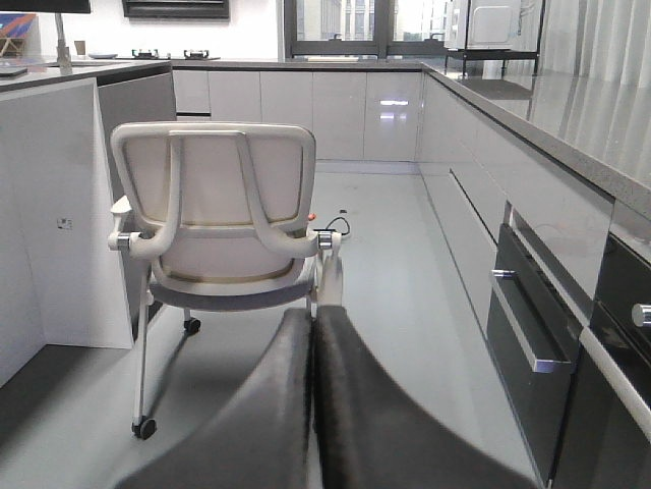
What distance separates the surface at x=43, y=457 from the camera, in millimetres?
It's roughly 1284 millimetres from the lens.
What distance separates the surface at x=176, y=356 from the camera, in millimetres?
It's roughly 1682 millimetres from the lens.
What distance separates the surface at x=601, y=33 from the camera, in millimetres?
It's roughly 2163 millimetres from the lens.
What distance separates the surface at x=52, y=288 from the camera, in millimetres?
It's roughly 1673 millimetres from the lens.
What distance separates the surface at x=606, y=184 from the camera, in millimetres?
It's roughly 786 millimetres from the lens.
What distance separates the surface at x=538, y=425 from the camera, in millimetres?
It's roughly 1133 millimetres from the lens.
